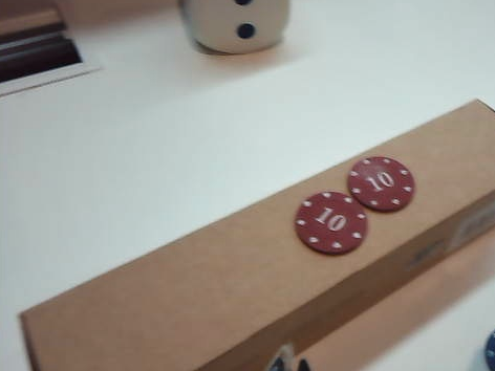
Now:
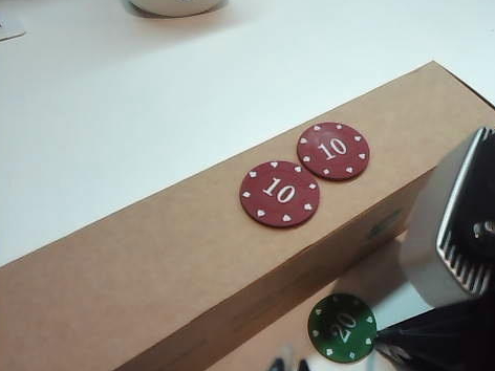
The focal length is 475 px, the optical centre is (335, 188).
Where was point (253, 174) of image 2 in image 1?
[307, 203]
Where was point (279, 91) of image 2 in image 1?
[329, 124]
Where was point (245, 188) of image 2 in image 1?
[300, 216]
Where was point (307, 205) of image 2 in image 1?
[356, 234]
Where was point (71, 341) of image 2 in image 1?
[145, 350]
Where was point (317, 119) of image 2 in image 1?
[367, 153]
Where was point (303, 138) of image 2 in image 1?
[353, 171]
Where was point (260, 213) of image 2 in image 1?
[313, 240]
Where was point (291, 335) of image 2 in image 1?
[336, 357]
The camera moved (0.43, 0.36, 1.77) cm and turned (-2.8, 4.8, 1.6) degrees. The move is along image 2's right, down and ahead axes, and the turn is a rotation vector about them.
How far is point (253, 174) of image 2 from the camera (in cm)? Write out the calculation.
Same point in image 1: (307, 203)
Lens distortion: small
With the camera's turn undone = (307, 203) rotated by (2.8, -4.8, -1.6) degrees = (267, 181)
Shift in x = 267 - 253 = 14 px
Pixels from centre = 267 - 335 = -68 px
Depth = (focal length * move right - pixels from centre * move ahead) / shift = (475 * 0.43 - (-68) * 1.77) / 14 = (204.25 - (-120.36)) / 14 = 324.61 / 14 = 23.2 cm
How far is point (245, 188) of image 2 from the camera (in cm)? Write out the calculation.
Same point in image 1: (300, 216)
Lens distortion: small
With the camera's turn undone = (300, 216) rotated by (2.8, -4.8, -1.6) degrees = (260, 194)
Shift in x = 260 - 245 = 15 px
Pixels from centre = 260 - 335 = -75 px
Depth = (focal length * move right - pixels from centre * move ahead) / shift = (475 * 0.43 - (-75) * 1.77) / 15 = (204.25 - (-132.75)) / 15 = 337 / 15 = 22.5 cm
